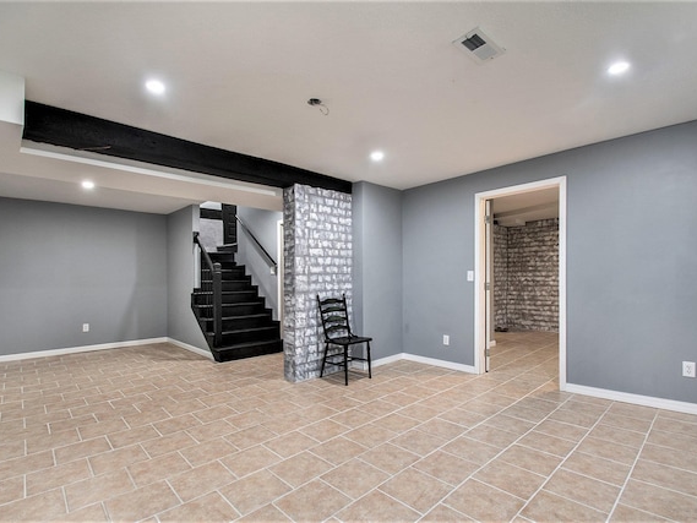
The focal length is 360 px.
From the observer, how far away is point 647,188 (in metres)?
3.22

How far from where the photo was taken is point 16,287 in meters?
5.17

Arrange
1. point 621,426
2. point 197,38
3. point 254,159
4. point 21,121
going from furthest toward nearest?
point 254,159
point 621,426
point 21,121
point 197,38

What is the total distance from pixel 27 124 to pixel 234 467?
8.67 feet

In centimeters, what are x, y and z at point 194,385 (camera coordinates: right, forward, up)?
(-173, 399, -138)

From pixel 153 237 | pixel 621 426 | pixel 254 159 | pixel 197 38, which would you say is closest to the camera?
pixel 197 38

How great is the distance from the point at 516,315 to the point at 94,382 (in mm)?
7663

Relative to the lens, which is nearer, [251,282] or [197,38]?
[197,38]

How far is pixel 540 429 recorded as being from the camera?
281 cm

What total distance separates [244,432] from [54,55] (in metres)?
2.69

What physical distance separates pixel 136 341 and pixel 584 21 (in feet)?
23.3

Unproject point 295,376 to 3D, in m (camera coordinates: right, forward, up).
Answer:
(-0.60, 4.04, -1.29)

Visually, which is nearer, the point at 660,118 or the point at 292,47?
the point at 292,47

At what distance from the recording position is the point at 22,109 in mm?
2099

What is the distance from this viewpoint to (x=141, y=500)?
1.92 meters

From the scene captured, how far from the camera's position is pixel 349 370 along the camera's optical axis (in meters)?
4.55

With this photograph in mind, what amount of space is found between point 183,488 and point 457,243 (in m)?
3.71

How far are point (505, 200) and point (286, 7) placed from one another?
4977mm

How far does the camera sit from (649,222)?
3208mm

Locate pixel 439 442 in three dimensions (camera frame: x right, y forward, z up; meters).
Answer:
(0.64, 2.59, -1.29)

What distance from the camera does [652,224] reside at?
3.19 meters

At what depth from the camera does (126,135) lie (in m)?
2.81
